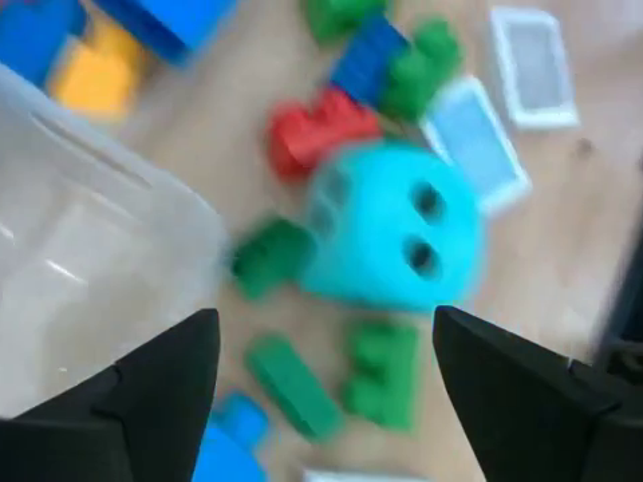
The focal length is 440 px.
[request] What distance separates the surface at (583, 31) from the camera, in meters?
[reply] 0.413 m
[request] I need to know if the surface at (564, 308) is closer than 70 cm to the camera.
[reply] yes
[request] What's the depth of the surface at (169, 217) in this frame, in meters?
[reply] 0.249 m
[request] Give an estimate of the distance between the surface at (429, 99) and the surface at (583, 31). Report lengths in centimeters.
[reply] 21.8 cm
